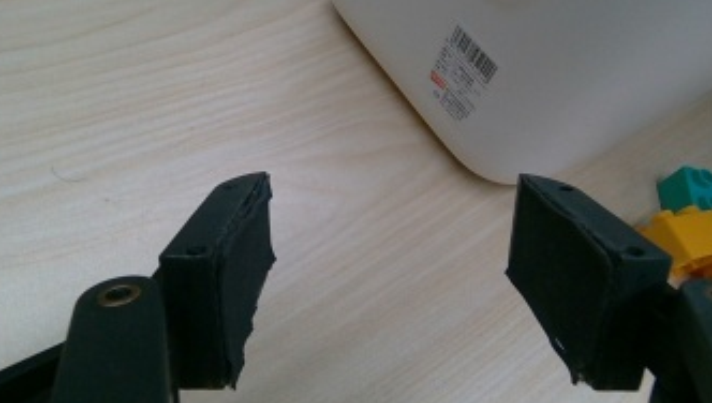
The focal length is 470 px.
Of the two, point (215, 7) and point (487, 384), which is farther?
point (215, 7)

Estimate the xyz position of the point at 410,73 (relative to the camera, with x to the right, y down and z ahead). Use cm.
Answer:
(2.5, -5.9, 21.5)

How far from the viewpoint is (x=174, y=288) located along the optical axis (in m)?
0.068

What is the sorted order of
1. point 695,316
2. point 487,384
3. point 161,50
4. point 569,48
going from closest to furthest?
1. point 695,316
2. point 569,48
3. point 487,384
4. point 161,50

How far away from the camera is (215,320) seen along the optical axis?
0.225 ft

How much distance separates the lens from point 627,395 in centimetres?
18.7

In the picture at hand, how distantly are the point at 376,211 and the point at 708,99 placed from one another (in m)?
0.259

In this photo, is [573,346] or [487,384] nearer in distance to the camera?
[573,346]

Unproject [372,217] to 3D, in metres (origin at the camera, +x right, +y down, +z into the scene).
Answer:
(0.007, 0.007, 0.203)

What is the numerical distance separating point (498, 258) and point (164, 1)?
0.699ft

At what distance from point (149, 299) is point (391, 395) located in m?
0.125

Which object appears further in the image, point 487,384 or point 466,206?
point 466,206

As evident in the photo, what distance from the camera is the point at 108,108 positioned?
0.201 m

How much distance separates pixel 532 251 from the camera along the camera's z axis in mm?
97

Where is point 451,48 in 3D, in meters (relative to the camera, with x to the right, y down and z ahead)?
(0.038, -0.062, 0.186)

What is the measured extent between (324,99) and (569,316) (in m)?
0.172

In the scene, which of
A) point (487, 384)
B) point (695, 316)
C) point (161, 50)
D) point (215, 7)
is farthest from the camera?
point (215, 7)

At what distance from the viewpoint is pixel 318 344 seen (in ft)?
0.563

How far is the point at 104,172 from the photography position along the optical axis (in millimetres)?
186

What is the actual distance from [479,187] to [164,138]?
0.146 metres

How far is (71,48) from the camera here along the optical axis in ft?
0.699

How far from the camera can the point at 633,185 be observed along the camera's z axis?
0.819 ft

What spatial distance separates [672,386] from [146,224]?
0.557 feet
